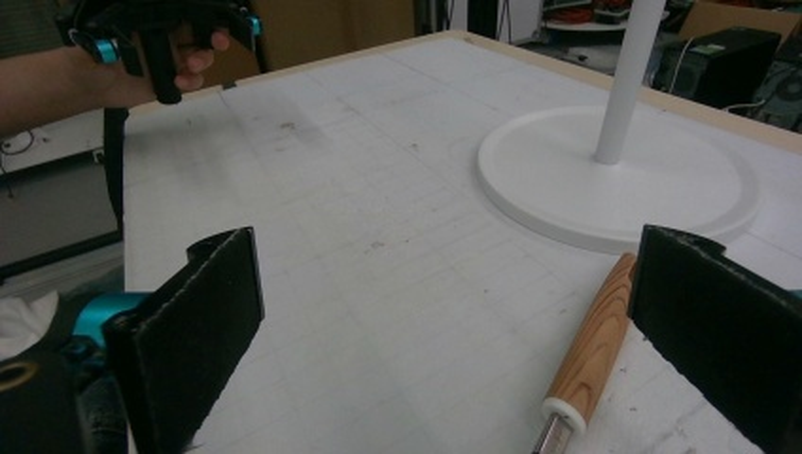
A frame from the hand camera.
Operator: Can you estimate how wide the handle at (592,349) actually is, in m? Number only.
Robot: 0.02
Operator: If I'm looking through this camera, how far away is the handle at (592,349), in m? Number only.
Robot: 0.19
